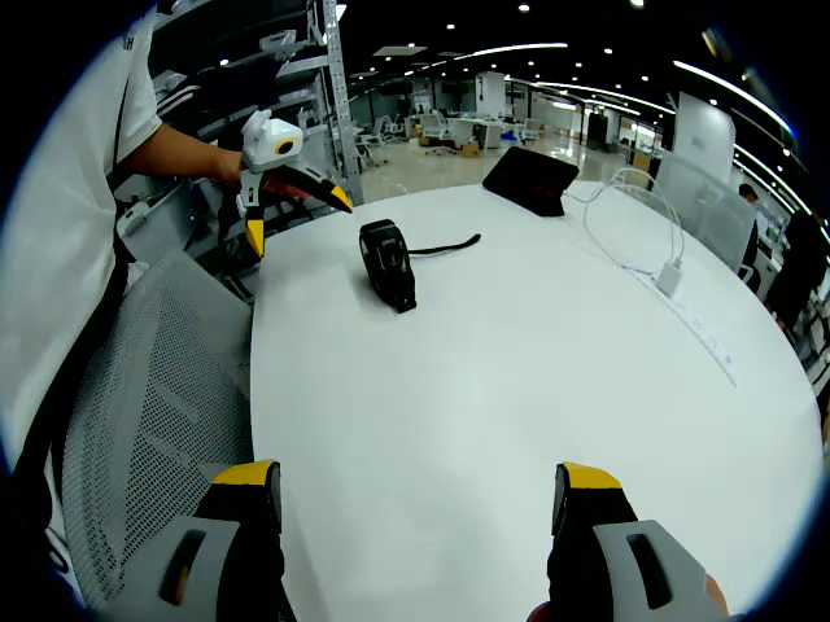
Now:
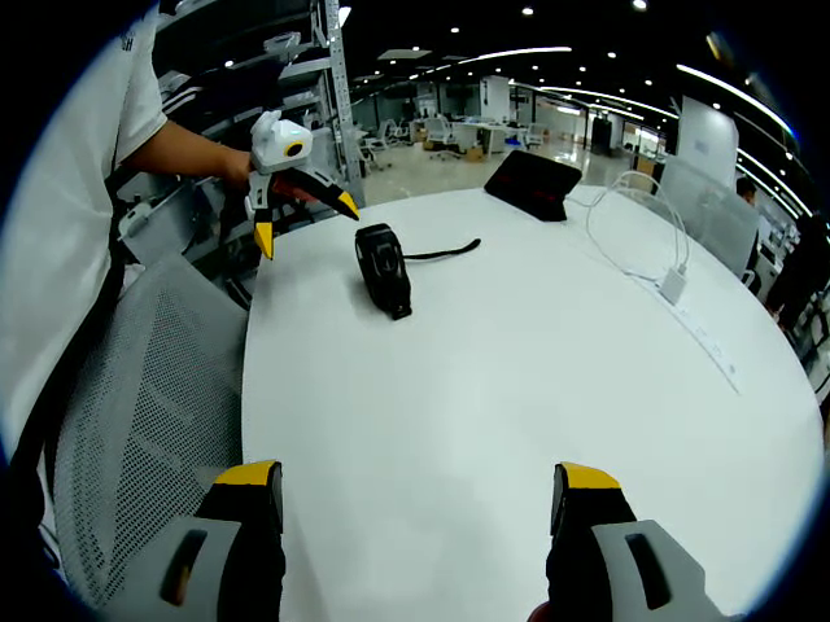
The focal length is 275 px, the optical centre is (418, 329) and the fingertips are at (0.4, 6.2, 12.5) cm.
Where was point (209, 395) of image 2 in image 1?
[216, 391]
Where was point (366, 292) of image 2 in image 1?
[370, 286]
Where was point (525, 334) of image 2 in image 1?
[526, 327]
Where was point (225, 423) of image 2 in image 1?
[232, 419]
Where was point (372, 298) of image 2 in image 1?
[377, 292]
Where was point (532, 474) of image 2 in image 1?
[532, 473]
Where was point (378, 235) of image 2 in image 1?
[382, 230]
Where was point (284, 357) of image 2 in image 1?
[291, 351]
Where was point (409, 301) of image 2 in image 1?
[413, 295]
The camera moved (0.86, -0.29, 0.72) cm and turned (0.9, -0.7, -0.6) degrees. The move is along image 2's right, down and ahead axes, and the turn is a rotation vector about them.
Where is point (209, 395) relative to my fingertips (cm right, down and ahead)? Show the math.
In image 1: (216, 391)
Lens distortion: too large to triangulate
Depth by eye ≈ 22.8 cm
Right of the camera ≈ -22.6 cm
Down from the camera ≈ 7.2 cm
Offset = (right, down, depth) - fingertips = (-22.6, 7.2, 22.8) - (0.4, 6.2, 12.5) = (-23.0, 1.0, 10.3) cm
Between the fingers? no
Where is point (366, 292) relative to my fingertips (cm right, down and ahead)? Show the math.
In image 1: (370, 286)
Lens distortion: small
Without the rotation = (370, 286) rotated by (-0.9, 0.7, 0.6) degrees = (374, 290)
Shift in x = 374 - 366 = 8 px, too small to triangulate
Depth by eye ≈ 34.7 cm
Right of the camera ≈ -6.7 cm
Down from the camera ≈ -4.9 cm
Offset = (right, down, depth) - fingertips = (-6.7, -4.9, 34.7) - (0.4, 6.2, 12.5) = (-7.1, -11.1, 22.2) cm
Between the fingers? no
